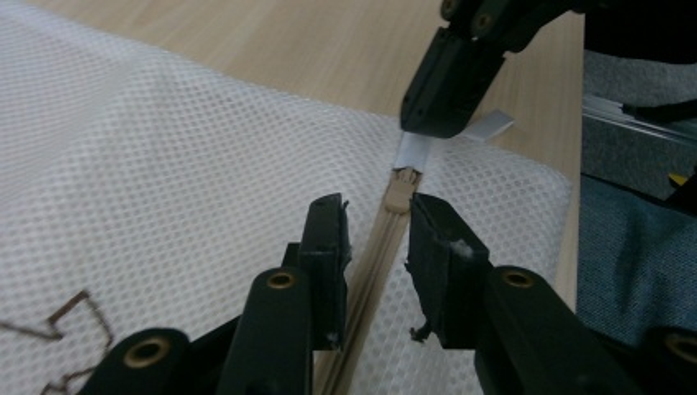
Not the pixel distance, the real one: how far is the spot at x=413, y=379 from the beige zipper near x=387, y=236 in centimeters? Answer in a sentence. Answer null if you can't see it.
In the real scene, the spot at x=413, y=379 and the beige zipper near x=387, y=236 are separated by 5.3cm, point to point.
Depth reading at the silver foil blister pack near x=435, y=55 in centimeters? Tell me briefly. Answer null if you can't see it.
null
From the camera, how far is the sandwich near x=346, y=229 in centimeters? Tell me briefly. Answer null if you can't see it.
null
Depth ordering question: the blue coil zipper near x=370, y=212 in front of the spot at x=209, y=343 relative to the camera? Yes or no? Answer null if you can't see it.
null
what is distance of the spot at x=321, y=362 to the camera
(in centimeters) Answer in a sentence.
The camera's distance to the spot at x=321, y=362 comes out to 12.5cm.
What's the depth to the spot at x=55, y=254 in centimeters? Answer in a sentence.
Seen from the camera, the spot at x=55, y=254 lies at a depth of 13.6cm.
